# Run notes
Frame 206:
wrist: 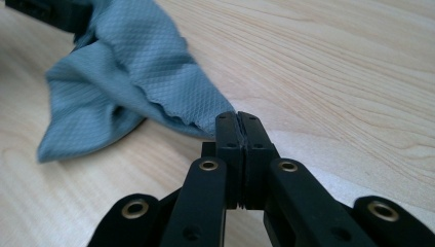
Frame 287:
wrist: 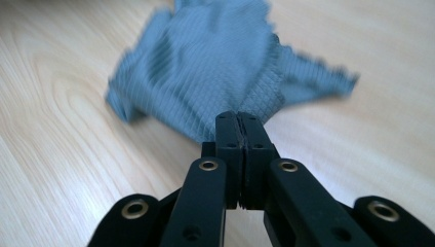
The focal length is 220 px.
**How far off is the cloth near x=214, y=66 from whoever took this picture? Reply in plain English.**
Roughly 140 millimeters.

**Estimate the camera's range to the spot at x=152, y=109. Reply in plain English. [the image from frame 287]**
About 116 millimeters.

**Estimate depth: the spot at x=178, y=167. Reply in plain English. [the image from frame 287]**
The camera is 130 millimeters from the spot at x=178, y=167.

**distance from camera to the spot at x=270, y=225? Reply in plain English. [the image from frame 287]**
The spot at x=270, y=225 sits about 72 millimeters away.

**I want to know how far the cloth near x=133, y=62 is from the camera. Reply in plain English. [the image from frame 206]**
Estimated at 119 millimeters.

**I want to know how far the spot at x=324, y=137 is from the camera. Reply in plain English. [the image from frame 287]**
It's 138 millimeters away.

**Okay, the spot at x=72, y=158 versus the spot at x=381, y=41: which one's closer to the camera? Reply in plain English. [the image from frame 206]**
Going with the spot at x=72, y=158.

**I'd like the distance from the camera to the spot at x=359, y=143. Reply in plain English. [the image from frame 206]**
134 millimeters from the camera.

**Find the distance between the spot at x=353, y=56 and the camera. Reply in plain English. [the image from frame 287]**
The camera is 170 millimeters from the spot at x=353, y=56.

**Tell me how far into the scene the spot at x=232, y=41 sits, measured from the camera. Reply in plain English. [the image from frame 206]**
Approximately 183 millimeters.

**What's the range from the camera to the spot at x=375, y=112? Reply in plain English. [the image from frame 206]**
About 144 millimeters from the camera.

